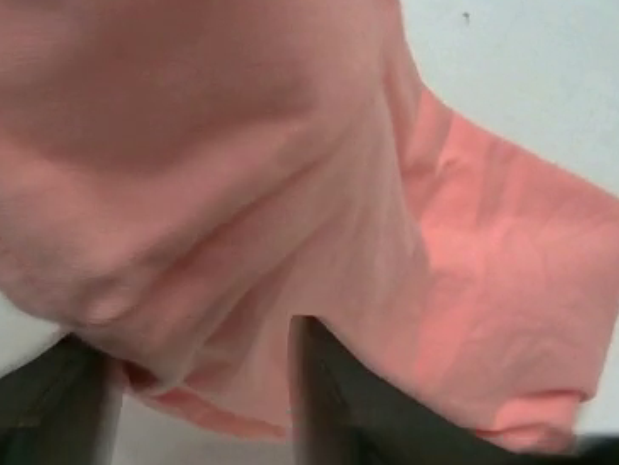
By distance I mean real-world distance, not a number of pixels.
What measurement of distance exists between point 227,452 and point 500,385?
13.3cm

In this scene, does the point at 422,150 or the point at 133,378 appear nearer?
the point at 133,378

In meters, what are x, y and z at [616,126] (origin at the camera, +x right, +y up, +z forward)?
(0.179, 0.062, 0.416)

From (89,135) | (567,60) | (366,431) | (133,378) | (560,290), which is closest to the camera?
(366,431)

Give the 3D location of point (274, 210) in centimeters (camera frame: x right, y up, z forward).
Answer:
(-0.7, 0.4, 13.0)

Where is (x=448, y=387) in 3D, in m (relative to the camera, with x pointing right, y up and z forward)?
(0.064, -0.073, 0.318)

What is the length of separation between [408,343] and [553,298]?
0.078 metres

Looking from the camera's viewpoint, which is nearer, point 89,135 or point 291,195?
point 89,135

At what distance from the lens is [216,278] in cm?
12.2

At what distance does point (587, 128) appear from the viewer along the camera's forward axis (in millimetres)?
415

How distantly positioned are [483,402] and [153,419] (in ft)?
0.518

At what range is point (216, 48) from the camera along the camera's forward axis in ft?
0.374

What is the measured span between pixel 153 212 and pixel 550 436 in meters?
0.261

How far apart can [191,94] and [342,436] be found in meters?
0.062

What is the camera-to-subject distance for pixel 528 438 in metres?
0.312

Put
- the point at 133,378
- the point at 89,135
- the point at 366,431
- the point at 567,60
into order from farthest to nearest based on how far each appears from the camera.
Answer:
the point at 567,60 → the point at 133,378 → the point at 89,135 → the point at 366,431

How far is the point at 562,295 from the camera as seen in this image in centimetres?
34.4

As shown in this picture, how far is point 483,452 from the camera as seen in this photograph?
0.078m

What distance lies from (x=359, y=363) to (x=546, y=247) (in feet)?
0.876

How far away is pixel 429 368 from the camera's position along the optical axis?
321mm

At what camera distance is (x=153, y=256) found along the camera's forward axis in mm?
111

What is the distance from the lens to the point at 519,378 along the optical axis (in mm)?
325

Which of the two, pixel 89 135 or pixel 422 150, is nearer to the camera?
pixel 89 135
